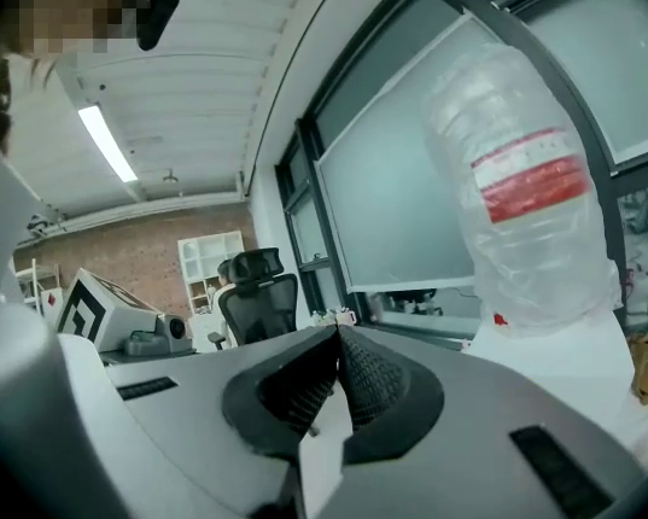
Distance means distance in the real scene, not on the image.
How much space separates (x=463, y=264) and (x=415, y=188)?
472mm

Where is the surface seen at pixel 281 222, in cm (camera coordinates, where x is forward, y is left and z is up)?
(240.9, 57.6, 49.0)

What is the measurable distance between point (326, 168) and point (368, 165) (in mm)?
546

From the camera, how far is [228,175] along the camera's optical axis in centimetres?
267.9

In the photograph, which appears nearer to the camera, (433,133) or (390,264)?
(433,133)

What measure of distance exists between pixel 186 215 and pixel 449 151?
141.57 inches

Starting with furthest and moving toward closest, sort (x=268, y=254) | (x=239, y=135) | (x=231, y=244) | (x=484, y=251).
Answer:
1. (x=231, y=244)
2. (x=239, y=135)
3. (x=268, y=254)
4. (x=484, y=251)

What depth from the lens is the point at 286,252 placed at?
7.856 feet

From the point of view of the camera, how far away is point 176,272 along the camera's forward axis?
2.539 meters

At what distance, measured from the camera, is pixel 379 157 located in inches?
39.54

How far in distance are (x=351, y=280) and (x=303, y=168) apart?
1.437 meters

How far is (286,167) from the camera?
7.956 ft

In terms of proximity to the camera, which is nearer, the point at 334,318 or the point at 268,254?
the point at 268,254

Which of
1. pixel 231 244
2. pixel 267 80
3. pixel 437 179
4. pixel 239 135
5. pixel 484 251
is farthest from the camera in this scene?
pixel 231 244

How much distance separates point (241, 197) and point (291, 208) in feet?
4.476

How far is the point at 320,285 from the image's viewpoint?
2.324m

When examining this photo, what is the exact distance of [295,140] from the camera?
75.23 inches

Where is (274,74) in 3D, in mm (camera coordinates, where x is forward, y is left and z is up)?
(1109, 477, 1594)

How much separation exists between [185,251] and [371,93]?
10.654 ft

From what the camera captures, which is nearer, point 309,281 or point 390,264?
point 390,264

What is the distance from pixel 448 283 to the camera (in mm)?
836

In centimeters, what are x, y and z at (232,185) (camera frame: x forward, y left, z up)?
(296.0, 167.5, 129.7)

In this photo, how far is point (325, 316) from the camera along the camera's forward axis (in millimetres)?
1741
